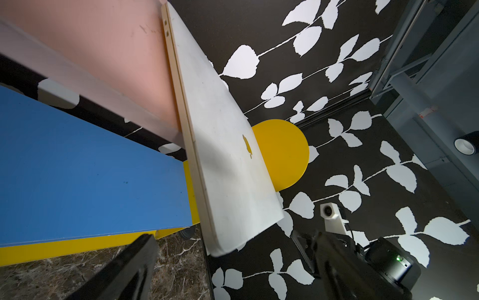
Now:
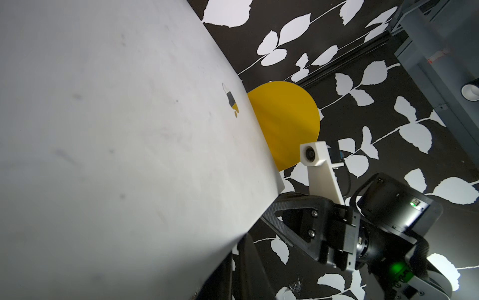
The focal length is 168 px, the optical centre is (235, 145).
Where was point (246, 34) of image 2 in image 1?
[253, 84]
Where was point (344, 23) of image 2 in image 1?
[330, 81]
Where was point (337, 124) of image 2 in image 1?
[331, 161]
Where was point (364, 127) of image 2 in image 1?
[355, 166]
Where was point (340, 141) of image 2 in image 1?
[334, 177]
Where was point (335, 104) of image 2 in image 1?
[329, 144]
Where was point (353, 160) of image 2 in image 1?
[346, 195]
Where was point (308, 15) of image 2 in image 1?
[300, 74]
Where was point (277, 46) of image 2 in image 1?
[277, 94]
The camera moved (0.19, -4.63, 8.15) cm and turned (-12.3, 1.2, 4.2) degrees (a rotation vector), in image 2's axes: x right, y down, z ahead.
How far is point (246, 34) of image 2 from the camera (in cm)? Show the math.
Same point in image 1: (253, 84)
Lens distortion: small, but non-square pixels can throw off triangulation
Depth by eye ≈ 40.3 cm
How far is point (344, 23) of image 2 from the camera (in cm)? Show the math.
Same point in image 1: (330, 81)
Lens distortion: small, but non-square pixels can throw off triangulation
Depth by eye ≈ 50.2 cm
